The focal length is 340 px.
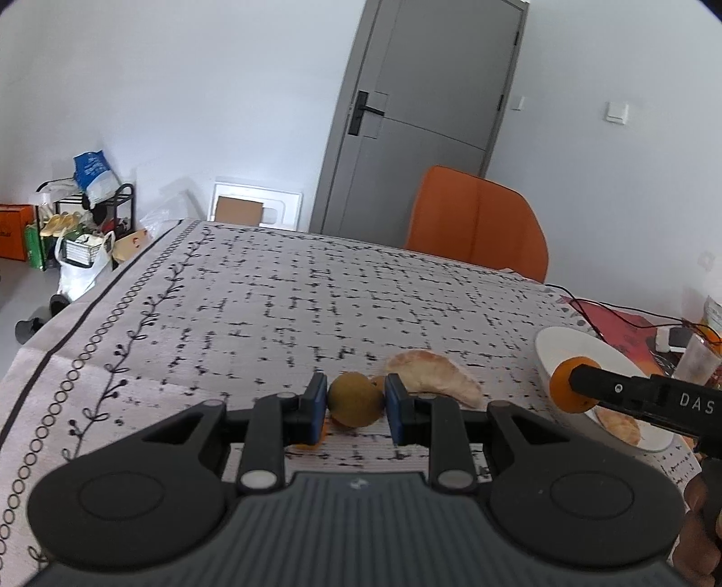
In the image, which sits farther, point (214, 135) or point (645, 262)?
point (214, 135)

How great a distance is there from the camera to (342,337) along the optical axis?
0.968 feet

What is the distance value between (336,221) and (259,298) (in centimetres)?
147.7

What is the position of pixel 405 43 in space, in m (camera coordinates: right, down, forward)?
(0.237, -1.290, 1.299)

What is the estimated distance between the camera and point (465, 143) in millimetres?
1612

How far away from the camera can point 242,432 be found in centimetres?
8.9

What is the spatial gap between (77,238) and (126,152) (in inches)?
21.45

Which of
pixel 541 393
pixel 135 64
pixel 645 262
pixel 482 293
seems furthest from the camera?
pixel 135 64

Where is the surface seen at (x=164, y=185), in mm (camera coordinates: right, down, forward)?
(-1029, -619, 1486)

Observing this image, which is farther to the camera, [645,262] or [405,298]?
[645,262]

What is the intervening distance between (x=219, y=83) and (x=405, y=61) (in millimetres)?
927

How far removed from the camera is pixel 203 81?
125.7cm

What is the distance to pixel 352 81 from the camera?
4.517ft

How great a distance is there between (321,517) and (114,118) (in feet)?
6.62

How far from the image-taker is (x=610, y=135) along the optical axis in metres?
0.85

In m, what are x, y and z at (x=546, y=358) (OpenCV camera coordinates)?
(0.198, 0.059, 0.312)

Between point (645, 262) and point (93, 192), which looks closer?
point (645, 262)

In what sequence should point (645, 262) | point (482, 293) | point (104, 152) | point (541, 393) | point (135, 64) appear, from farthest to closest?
point (104, 152)
point (135, 64)
point (645, 262)
point (482, 293)
point (541, 393)

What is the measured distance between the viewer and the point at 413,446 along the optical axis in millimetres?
214

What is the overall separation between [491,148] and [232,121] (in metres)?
1.38

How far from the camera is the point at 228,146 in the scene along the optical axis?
1.46m

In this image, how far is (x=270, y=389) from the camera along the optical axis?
0.23m

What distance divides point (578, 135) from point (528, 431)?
4.754ft
